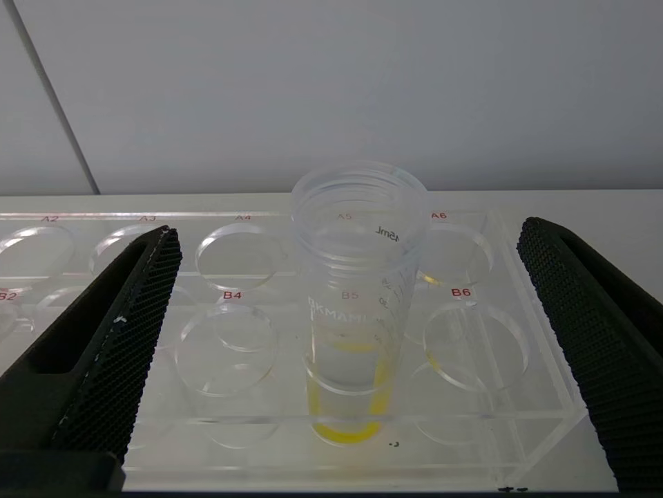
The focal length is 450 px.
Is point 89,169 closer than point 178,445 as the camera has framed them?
No

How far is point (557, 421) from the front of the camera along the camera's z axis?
19.1 cm

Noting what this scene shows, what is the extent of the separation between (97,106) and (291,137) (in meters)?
0.114

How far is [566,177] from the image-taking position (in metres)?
0.314

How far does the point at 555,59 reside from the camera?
254mm

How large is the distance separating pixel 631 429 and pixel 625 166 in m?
0.288

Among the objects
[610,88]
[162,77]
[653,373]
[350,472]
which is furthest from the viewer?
[610,88]

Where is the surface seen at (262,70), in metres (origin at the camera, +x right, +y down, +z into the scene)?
(-0.038, -0.098, 0.245)

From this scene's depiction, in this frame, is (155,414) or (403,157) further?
(403,157)

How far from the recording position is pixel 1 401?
2.65 inches

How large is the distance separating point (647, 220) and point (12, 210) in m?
0.394

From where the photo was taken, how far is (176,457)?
0.171 metres

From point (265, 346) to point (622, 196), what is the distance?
0.251 meters

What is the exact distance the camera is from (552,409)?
19.4 centimetres

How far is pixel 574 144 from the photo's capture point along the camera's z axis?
296mm

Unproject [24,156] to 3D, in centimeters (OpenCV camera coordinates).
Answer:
(-19.3, -5.8, 27.5)

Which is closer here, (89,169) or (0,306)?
(0,306)

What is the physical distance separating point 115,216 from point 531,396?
24.3 centimetres

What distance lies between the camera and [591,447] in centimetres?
18.4

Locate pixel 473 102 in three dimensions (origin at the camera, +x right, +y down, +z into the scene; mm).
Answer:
(83, -86, 269)

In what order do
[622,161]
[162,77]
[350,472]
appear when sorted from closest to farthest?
[350,472] → [162,77] → [622,161]

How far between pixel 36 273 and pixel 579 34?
0.318m

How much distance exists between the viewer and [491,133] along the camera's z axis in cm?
28.5
